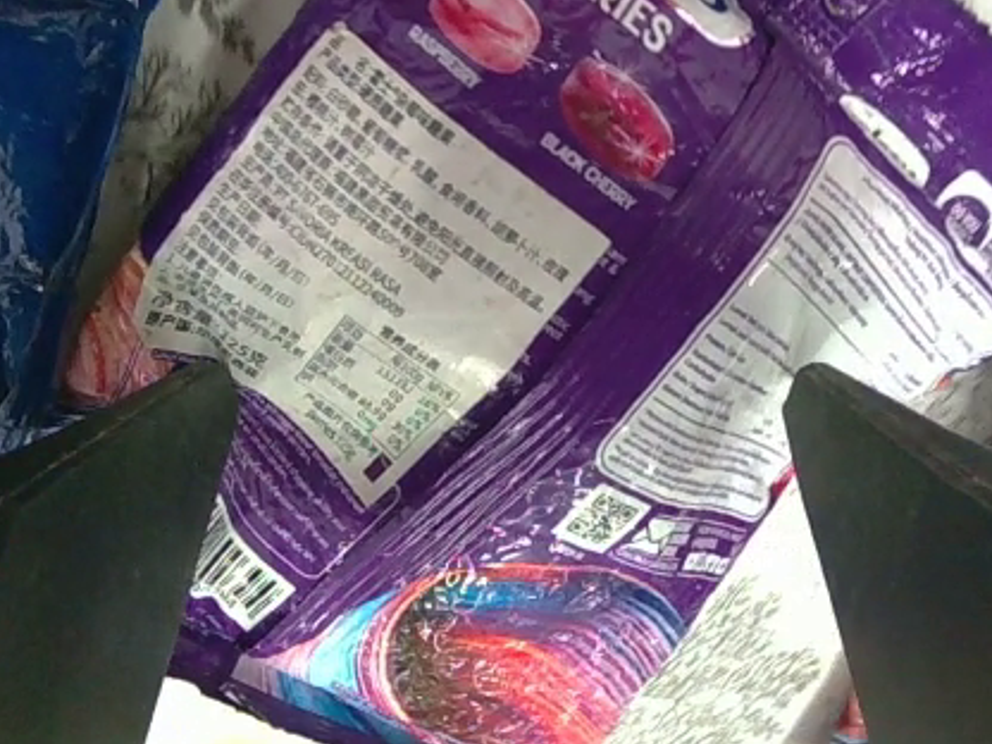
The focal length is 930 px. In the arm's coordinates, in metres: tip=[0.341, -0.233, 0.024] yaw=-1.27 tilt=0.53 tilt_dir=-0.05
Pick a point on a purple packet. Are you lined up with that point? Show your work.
Purple packet: pixel (897, 208)
Going straight down, the gripper lands at: (506, 386)
Gap right in the image ≈ 0.059 m
Gap up in the image ≈ 0.030 m
Image right, in the arm's axes = (cos(yaw), sin(yaw)) = (cos(-1.27), sin(-1.27)) = (0.296, -0.955)
Image up, in the arm's axes = (-sin(yaw), cos(yaw)) = (0.955, 0.296)
Move = gap right × image right + gap up × image up = 0.059 × (0.296, -0.955) + 0.030 × (0.955, 0.296) = (0.046, -0.047) m
Goal = tip + move = (0.341, -0.233) + (0.046, -0.047) = (0.387, -0.280) m
Distance to move = √(0.046² + (-0.047)²) = 0.066 m
Lined up (within 0.02 m)? 0.066 ≥ 0.02, so no
